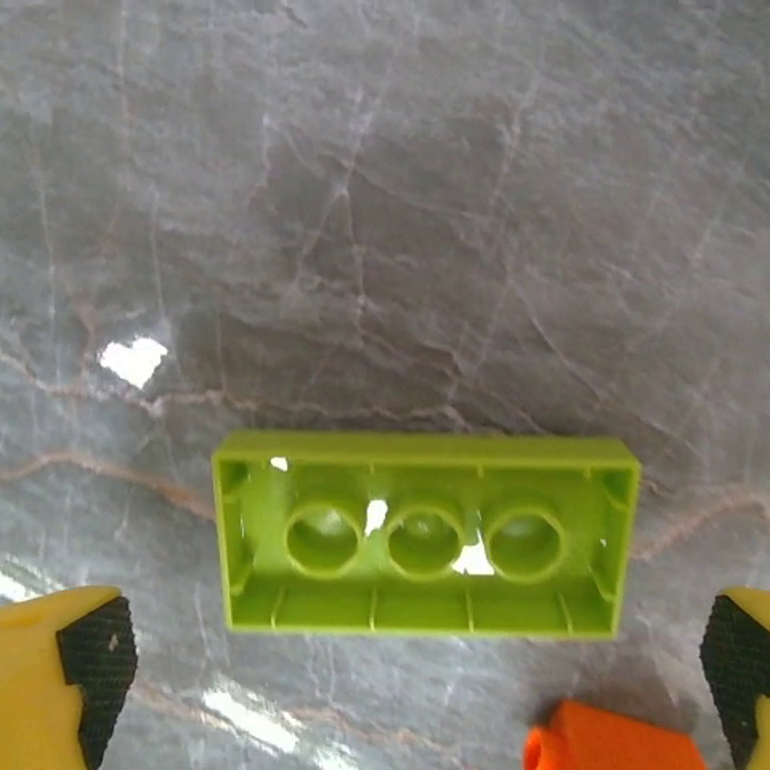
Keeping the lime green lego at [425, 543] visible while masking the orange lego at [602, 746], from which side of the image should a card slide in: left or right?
right
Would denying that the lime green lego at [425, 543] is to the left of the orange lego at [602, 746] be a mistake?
yes
